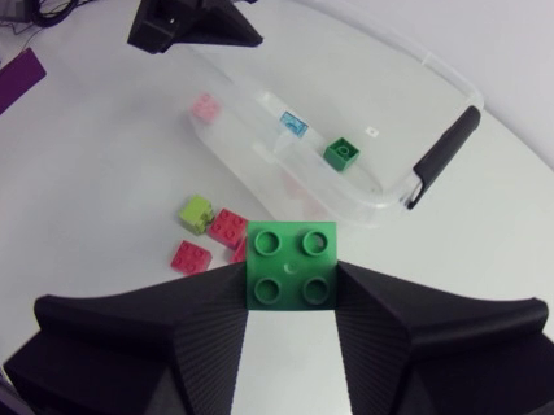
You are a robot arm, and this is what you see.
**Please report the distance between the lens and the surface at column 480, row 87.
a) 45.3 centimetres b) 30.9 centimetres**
a

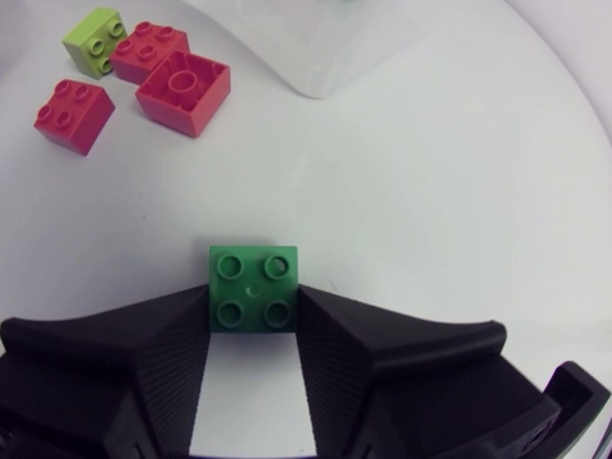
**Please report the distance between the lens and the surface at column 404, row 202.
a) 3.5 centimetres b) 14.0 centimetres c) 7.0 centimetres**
b

